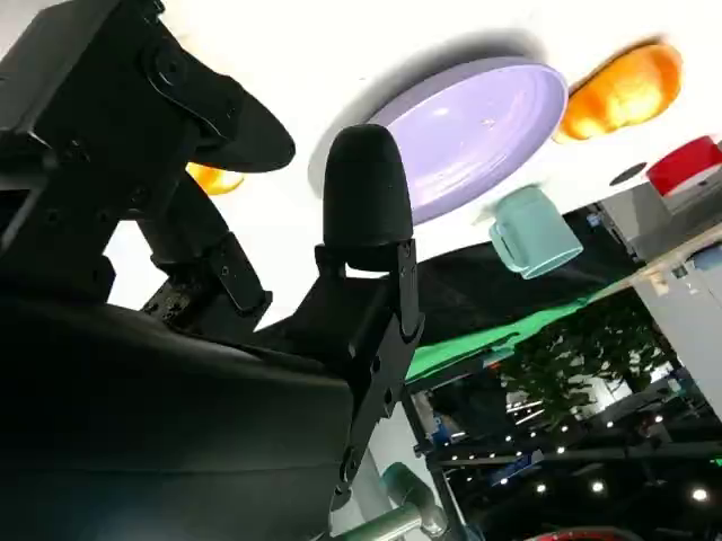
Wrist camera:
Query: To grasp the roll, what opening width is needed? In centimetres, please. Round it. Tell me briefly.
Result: The span of the roll from edge to edge is 6 centimetres.
